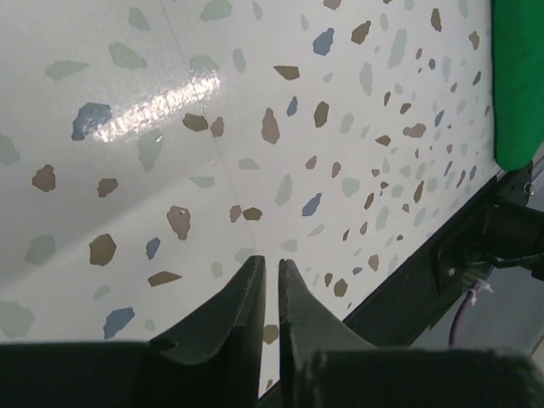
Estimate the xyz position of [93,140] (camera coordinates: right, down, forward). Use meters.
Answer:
(-0.076, -0.027, 0.169)

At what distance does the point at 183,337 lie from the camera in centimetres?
7.6

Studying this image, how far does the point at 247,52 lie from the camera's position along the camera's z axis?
19.9 centimetres

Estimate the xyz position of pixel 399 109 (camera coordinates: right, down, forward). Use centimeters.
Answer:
(9.6, -7.1, 28.8)

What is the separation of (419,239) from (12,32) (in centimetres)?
34.0

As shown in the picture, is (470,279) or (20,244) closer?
(20,244)

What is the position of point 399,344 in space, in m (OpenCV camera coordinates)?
(0.133, 0.146, 0.401)

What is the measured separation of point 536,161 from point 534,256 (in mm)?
185

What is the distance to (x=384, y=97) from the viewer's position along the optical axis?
0.897 ft

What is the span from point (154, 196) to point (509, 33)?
12.64 inches

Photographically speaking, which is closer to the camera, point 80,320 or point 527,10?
point 80,320

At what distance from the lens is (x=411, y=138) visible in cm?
30.9

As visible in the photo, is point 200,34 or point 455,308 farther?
point 455,308

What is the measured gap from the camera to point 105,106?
0.551 ft

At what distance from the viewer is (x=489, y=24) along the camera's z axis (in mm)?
324

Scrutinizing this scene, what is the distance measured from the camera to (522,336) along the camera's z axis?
711 mm

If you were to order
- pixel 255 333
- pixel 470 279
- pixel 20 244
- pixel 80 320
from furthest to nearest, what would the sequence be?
pixel 470 279 → pixel 80 320 → pixel 20 244 → pixel 255 333

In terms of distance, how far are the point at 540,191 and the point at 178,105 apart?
537 millimetres

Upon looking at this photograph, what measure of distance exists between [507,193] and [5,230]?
18.53 inches

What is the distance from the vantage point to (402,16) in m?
0.258

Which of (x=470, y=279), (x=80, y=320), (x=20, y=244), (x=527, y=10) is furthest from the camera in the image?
(x=470, y=279)

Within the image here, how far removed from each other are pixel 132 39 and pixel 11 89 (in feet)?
0.162

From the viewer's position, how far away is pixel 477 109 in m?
0.357
